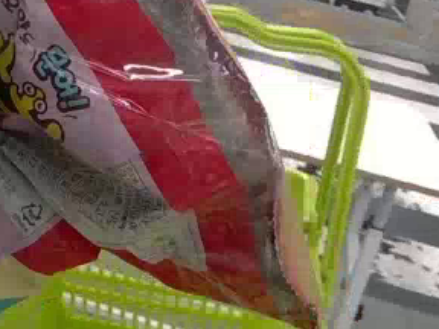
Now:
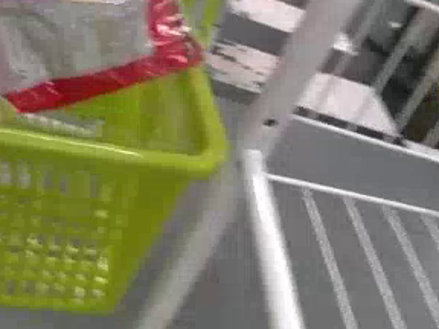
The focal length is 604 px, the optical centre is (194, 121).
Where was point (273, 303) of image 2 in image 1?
out of view
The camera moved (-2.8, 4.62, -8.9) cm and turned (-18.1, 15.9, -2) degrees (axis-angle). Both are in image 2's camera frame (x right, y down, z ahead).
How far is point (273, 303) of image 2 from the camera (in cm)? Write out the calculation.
In image 1: out of view, so can't triangulate
Depth ≈ 22.5 cm
